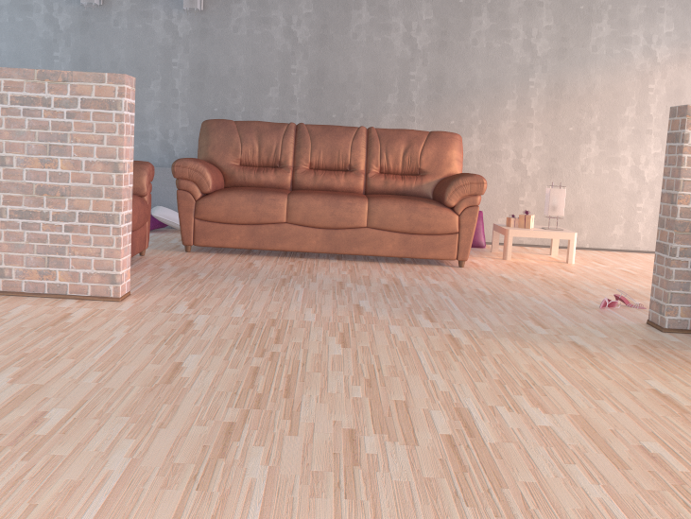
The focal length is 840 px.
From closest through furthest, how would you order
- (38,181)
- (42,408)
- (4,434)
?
1. (4,434)
2. (42,408)
3. (38,181)

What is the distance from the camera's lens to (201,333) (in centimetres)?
338

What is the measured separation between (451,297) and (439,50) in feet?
11.3

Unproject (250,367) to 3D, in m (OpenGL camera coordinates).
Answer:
(-0.33, -0.37, -2.90)

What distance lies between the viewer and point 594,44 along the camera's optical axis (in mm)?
7399

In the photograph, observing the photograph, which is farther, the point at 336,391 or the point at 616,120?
the point at 616,120

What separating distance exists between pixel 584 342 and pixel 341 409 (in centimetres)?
156

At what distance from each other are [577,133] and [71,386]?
592cm

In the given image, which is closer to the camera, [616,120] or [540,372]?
[540,372]

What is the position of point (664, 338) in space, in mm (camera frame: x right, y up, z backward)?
(1436, -358, -3833)

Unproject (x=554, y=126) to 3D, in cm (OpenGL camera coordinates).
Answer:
(185, 118, -749)

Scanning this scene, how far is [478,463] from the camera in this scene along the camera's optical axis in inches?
83.6

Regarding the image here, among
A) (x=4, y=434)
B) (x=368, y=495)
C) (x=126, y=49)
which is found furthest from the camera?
(x=126, y=49)

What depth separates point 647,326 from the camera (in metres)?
4.11

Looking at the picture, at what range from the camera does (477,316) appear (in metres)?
4.11

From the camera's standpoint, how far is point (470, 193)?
19.0 ft

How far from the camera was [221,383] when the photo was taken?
8.82ft

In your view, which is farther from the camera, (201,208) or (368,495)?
(201,208)

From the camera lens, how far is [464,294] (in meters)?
4.74

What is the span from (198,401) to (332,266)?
123 inches

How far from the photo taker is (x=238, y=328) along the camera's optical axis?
138 inches

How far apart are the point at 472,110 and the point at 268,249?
104 inches

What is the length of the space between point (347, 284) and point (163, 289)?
110cm
